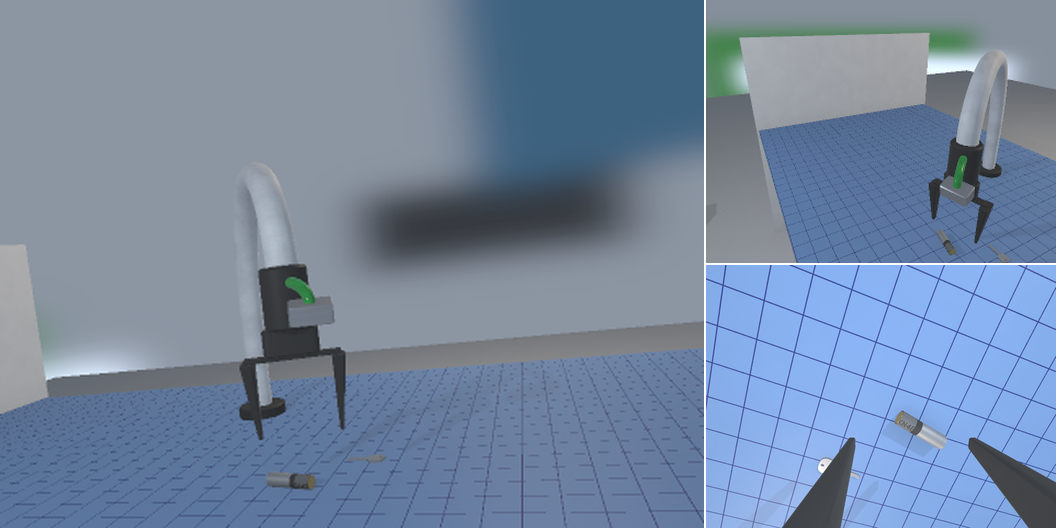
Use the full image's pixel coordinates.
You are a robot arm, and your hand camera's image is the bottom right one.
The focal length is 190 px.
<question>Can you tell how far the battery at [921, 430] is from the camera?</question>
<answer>0.219 m</answer>
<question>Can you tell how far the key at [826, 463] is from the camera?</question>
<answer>0.242 m</answer>
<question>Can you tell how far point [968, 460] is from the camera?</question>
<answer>0.253 m</answer>
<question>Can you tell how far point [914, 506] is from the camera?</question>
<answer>0.269 m</answer>
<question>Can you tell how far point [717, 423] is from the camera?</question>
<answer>0.227 m</answer>
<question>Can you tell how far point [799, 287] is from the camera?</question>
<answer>0.193 m</answer>
